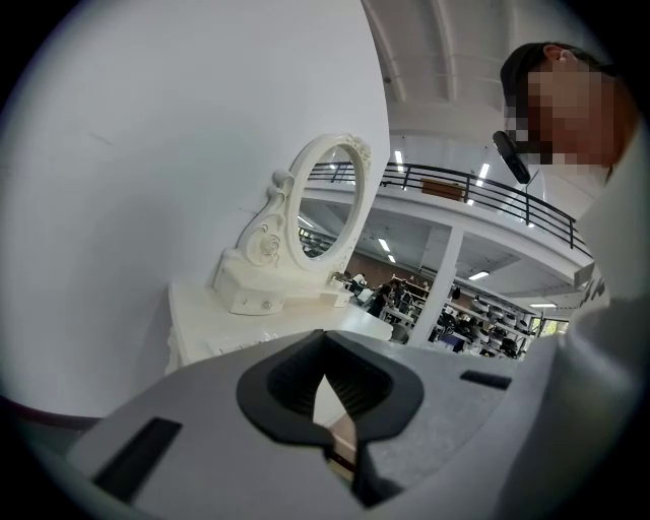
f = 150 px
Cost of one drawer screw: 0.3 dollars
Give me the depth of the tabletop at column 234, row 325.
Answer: Approximately 0.30m.
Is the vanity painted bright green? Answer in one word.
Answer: No
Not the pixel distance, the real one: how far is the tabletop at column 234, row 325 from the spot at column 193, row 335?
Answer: They're about 0.10m apart.
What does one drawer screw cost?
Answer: 0.3 dollars
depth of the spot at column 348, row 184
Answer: Looks like 0.88m.
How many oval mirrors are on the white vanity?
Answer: There is one oval mirror on the vanity.
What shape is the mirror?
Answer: The mirror is oval.
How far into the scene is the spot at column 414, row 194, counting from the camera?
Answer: Close to 2.66m.
